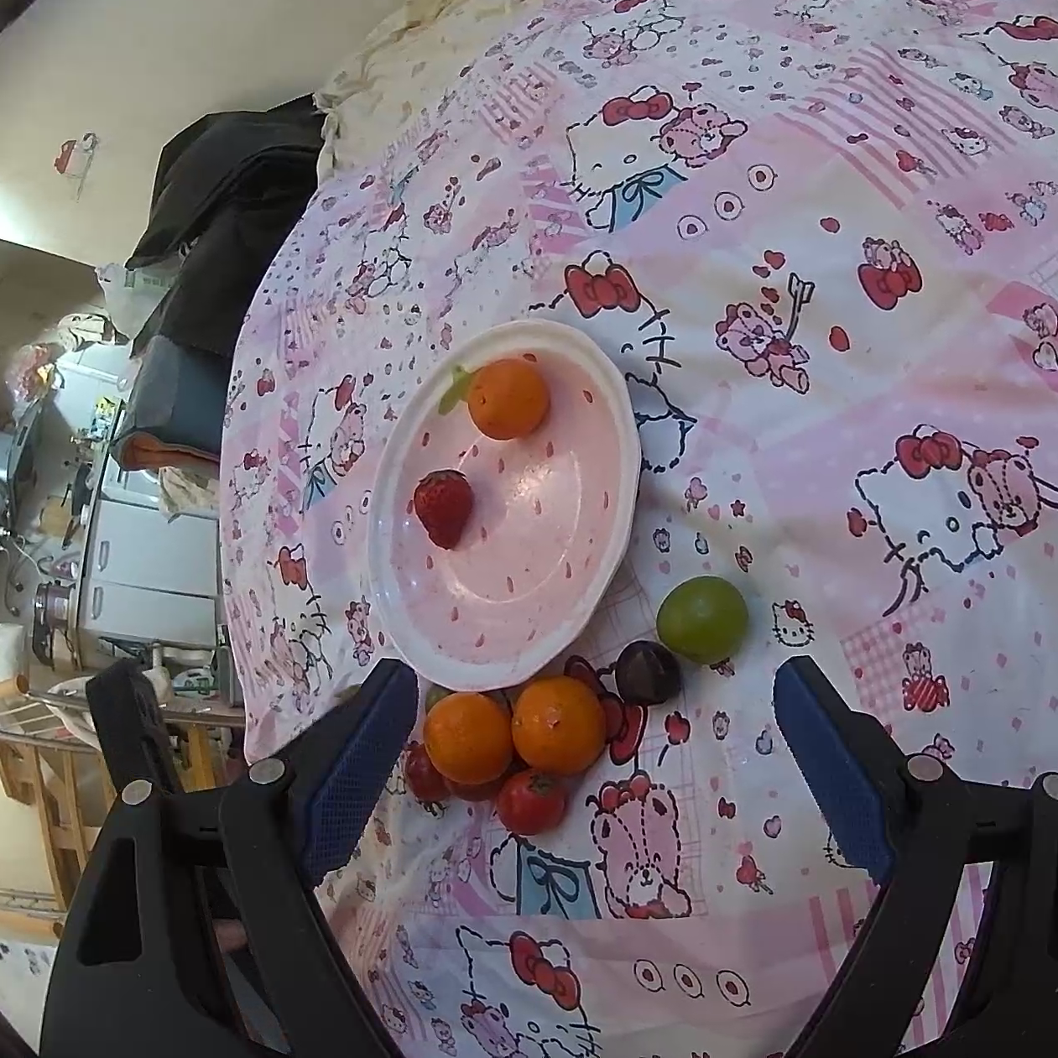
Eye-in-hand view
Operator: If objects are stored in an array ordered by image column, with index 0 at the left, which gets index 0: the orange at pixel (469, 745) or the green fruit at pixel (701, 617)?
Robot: the orange
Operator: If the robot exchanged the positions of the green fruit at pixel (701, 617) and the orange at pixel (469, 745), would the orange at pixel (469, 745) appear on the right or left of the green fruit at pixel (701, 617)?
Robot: right
